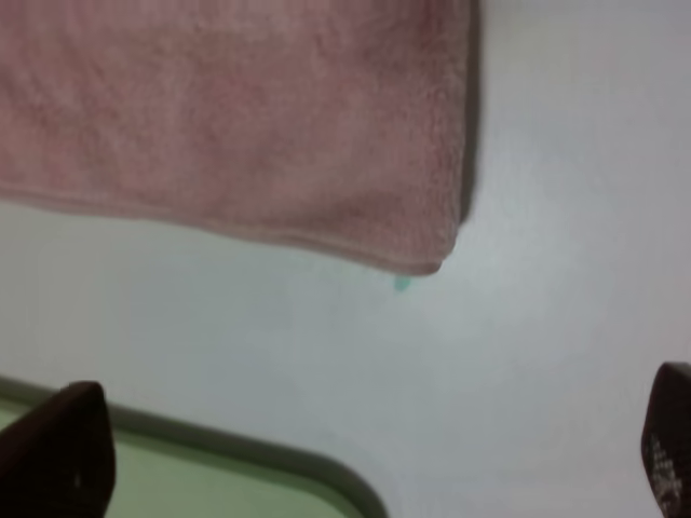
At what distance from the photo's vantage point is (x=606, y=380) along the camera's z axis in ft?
0.735

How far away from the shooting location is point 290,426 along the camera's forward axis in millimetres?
291

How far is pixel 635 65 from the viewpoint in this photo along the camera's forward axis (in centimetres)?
17.9

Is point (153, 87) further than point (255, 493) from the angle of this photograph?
No

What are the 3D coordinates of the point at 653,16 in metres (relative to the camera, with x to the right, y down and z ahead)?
(0.081, -0.063, 0.173)

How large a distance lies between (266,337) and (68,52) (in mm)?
130

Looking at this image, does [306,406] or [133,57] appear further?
[306,406]

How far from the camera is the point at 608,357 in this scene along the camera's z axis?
0.220 metres

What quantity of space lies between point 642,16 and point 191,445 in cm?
26.2

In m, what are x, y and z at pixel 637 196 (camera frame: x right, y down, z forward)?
(0.086, -0.018, 0.194)

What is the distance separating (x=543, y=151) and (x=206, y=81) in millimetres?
113

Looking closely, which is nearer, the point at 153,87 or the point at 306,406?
the point at 153,87

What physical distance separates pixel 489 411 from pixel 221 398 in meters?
0.122

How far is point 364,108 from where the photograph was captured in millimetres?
207

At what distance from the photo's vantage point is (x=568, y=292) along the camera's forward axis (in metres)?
0.215

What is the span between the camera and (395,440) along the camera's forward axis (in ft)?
0.891

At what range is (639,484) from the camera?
238 mm

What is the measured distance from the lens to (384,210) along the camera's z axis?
21.6 cm

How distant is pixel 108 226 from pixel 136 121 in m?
0.055

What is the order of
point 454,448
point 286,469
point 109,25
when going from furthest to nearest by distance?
point 286,469
point 454,448
point 109,25

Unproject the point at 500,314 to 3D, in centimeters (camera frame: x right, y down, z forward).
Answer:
(5.4, 2.0, 22.7)

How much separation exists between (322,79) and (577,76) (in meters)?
0.075

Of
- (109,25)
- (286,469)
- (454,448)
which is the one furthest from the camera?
(286,469)
